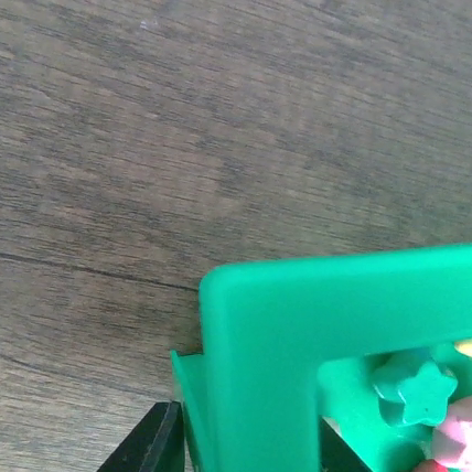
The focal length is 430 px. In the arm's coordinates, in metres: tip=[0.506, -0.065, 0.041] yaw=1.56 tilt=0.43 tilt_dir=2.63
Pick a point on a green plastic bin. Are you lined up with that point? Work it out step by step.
Green plastic bin: at (299, 330)
Where the gripper would land: (232, 425)
Offset right in the image ≈ 0.003 m
Offset up in the image ≈ 0.027 m
Image right, in the arm's axes = (cos(yaw), sin(yaw)) = (cos(1.56), sin(1.56)) = (0.011, 1.000)
Image up, in the arm's axes = (-sin(yaw), cos(yaw)) = (-1.000, 0.011)
Move = offset right × image right + offset up × image up = 0.003 × (0.011, 1.000) + 0.027 × (-1.000, 0.011) = (-0.027, 0.003) m
Target = tip + move = (0.506, -0.065) + (-0.027, 0.003) = (0.479, -0.062) m
Distance to move = √((-0.027)² + 0.003²) = 0.027 m
Lined up (within 0.02 m)? 0.027 ≥ 0.02, so no
